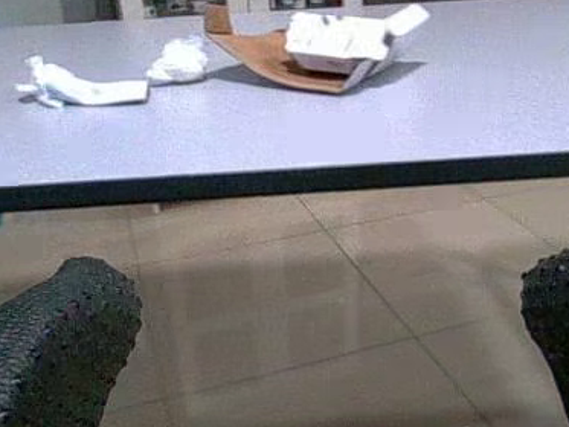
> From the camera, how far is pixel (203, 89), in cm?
55.3 centimeters
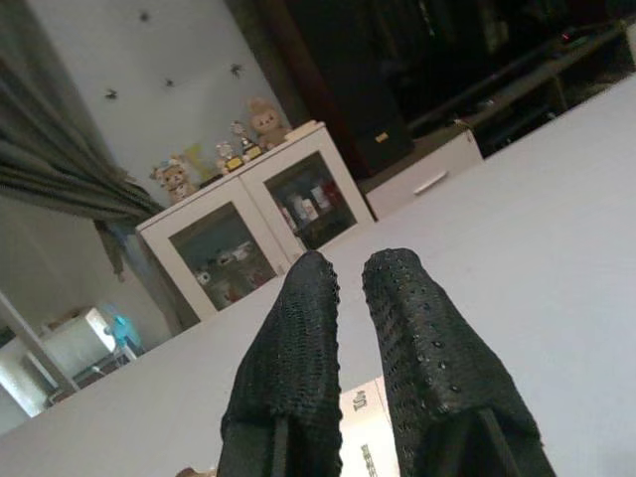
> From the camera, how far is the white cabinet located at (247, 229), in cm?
121.5 centimeters
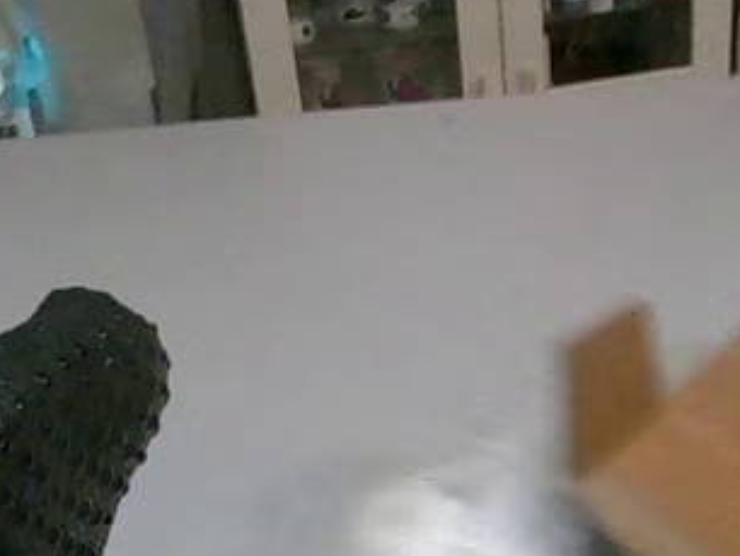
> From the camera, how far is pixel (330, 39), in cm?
124.7 centimeters
